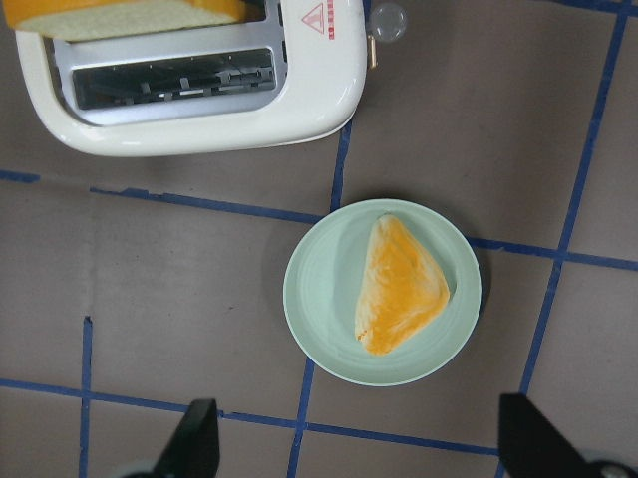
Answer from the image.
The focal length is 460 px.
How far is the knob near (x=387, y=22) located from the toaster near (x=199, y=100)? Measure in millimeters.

It comes to 132 mm.

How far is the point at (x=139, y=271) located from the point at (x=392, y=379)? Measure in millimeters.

It comes to 291 mm.

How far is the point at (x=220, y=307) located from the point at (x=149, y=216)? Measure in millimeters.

It comes to 120 mm.

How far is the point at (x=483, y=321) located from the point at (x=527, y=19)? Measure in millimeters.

It comes to 300 mm.

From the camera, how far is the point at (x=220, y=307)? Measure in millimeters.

It's 493 mm away.

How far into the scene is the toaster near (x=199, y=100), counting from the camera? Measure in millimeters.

Looks like 298 mm.

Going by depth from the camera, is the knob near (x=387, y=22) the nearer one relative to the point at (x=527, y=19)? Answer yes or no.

yes

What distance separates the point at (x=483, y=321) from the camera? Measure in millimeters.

That's 491 mm.

